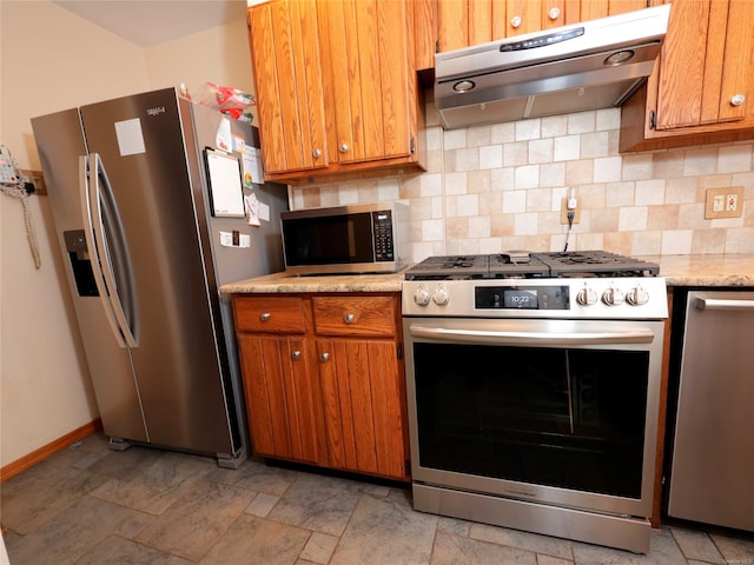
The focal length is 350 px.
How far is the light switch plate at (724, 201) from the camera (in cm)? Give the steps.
Opposite edges: (704, 202), (743, 202)
True size ≈ 16.6 cm
Size in pixels = 743 − 704 = 39 px
Depth = focal length × true size ÷ size in pixels = 350 × 16.6 ÷ 39 = 149.0 cm
